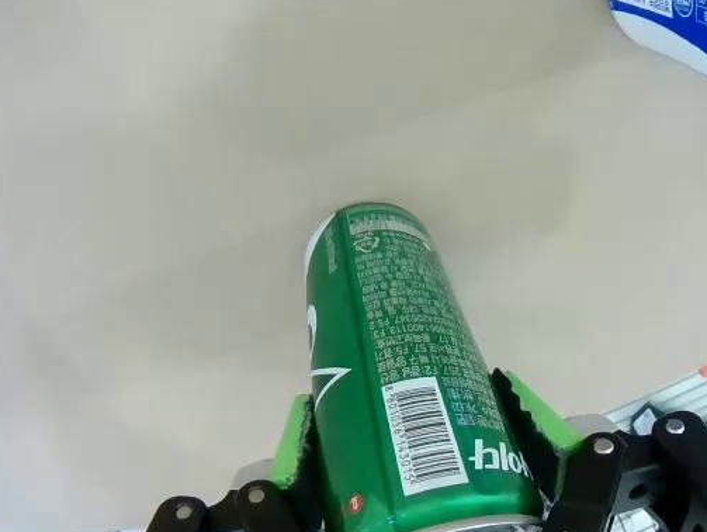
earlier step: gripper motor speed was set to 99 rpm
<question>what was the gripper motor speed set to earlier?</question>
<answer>99 rpm</answer>
<question>What's the range from the camera to the point at (619, 339)?</question>
<answer>0.255 m</answer>
<question>Which one is more in the foreground, the green can near (402, 383) or the point at (13, 518)?</question>
<answer>The green can near (402, 383)</answer>
<question>Can you estimate how far the point at (186, 239) is from the green can near (402, 383)?</question>
<answer>0.127 m</answer>
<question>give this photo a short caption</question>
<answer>gripper holding a green can</answer>
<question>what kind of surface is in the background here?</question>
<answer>it's a plain, smooth beige surface.</answer>
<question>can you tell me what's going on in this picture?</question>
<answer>a gripper with black and bright green fingers is holding a green can with a barcode over a plain beige surface, with part of a blue and white item in the top right corner.</answer>
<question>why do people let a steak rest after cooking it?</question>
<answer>resting helps the meat hold on to its juices when you cut it.</answer>
<question>Between the point at (444, 487) and the point at (210, 133), what's closest to the camera?</question>
<answer>The point at (444, 487)</answer>
